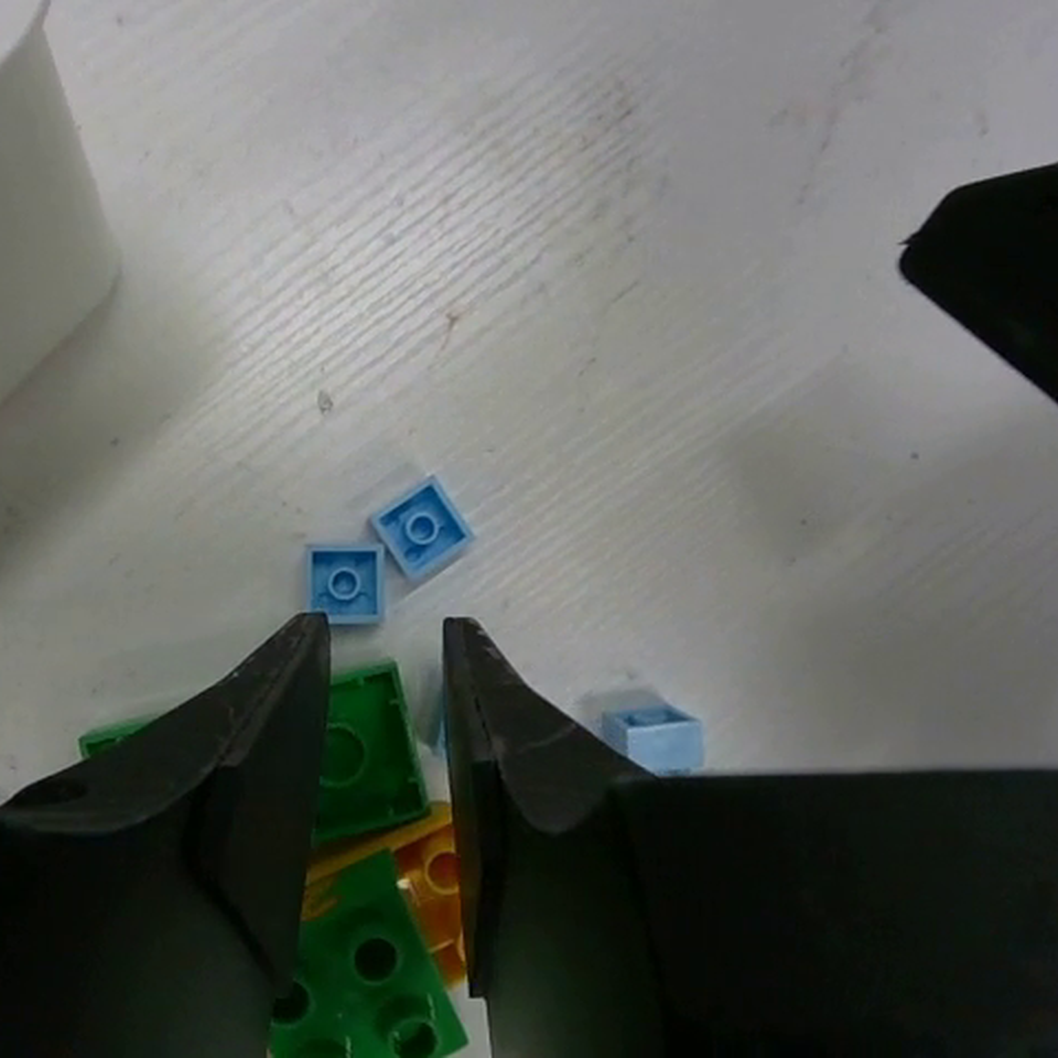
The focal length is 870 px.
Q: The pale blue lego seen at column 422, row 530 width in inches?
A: 0.6 inches.
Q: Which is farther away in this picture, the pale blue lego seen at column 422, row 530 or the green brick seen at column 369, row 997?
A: The pale blue lego.
